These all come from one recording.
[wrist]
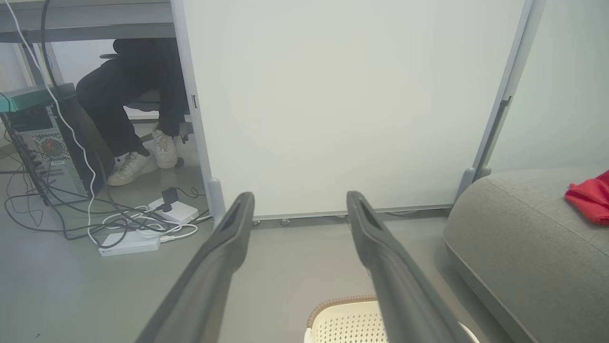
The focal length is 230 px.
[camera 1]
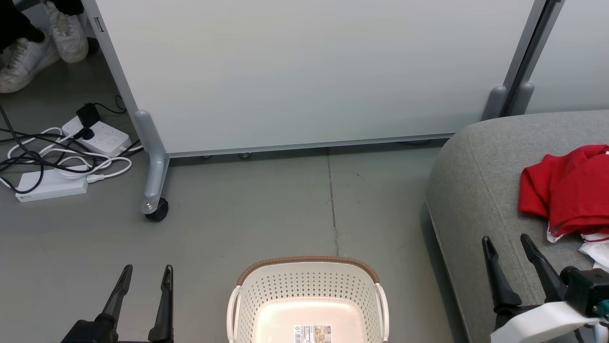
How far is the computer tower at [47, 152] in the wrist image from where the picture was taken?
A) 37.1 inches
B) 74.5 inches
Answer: A
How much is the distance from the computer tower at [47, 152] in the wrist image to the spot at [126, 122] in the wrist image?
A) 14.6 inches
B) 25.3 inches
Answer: A
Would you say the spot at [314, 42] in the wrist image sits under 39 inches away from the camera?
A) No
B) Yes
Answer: B
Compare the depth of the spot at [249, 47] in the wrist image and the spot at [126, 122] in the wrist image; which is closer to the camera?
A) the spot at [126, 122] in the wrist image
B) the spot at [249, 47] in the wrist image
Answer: B
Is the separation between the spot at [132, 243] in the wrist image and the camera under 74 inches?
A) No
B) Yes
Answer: B
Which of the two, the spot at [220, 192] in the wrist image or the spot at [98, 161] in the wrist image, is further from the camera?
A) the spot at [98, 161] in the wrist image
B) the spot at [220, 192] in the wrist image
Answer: A
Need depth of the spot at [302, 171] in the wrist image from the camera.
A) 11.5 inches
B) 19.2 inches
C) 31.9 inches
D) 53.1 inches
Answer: C
